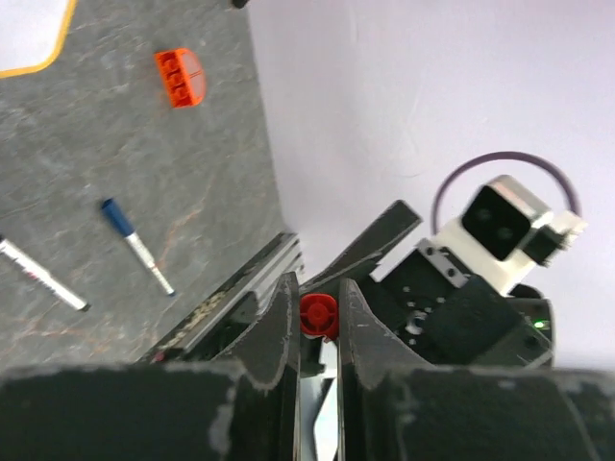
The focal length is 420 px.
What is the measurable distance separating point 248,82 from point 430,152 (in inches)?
12.83

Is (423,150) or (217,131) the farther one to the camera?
(423,150)

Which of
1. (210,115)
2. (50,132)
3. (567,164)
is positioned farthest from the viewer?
(567,164)

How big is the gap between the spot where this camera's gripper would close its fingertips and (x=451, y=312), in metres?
0.14

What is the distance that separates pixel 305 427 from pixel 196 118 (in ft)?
2.21

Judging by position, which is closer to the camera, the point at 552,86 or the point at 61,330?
the point at 61,330

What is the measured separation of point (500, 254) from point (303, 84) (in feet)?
1.81

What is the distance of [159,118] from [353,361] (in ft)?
1.57

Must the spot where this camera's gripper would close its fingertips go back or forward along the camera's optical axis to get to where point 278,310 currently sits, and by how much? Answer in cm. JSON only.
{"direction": "back", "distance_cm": 4.1}

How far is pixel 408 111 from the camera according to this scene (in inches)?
27.09

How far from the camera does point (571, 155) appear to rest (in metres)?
0.63

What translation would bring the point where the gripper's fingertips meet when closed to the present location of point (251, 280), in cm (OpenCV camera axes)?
(-9.6, 6.3, 53.6)

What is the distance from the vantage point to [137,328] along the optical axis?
45.9 centimetres

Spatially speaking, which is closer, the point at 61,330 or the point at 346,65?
the point at 61,330

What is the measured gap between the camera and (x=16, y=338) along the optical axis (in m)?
0.34

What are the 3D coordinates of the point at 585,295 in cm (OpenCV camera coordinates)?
(49.8, 11.6, 71.5)

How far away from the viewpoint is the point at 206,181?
57.7 centimetres

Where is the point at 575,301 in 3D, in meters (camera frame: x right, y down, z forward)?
(0.486, 0.128, 0.726)

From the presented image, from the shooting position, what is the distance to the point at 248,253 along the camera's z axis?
0.68 meters

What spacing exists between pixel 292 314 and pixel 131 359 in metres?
0.41

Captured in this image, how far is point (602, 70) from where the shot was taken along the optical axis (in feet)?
1.89

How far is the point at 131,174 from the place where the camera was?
453 millimetres

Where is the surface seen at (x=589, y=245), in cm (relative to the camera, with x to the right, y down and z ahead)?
(48.0, 2.5, 67.9)

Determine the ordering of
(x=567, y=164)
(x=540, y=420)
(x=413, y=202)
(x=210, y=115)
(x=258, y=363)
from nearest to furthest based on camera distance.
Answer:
(x=540, y=420) < (x=258, y=363) < (x=210, y=115) < (x=567, y=164) < (x=413, y=202)

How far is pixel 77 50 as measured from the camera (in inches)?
15.48

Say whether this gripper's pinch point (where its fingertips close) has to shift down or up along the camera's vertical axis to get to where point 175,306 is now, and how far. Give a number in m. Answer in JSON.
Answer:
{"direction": "down", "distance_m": 0.074}

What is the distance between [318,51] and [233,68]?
152 millimetres
